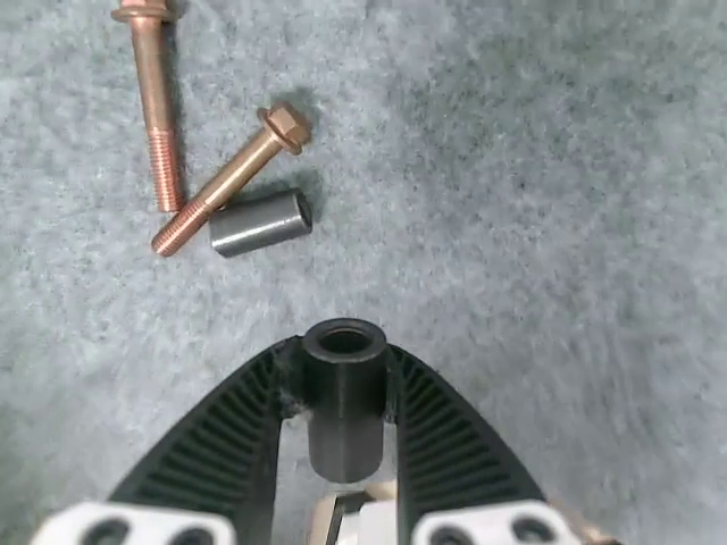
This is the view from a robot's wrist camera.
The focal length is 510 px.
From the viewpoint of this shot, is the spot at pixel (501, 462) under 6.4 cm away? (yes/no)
No
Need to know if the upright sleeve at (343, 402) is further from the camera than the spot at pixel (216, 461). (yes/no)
Yes
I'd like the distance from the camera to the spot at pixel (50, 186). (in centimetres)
19.8 cm
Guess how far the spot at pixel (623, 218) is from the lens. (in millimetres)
185 mm
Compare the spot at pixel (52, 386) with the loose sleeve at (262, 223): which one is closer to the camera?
The loose sleeve at (262, 223)
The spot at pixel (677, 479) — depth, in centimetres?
20.3 cm
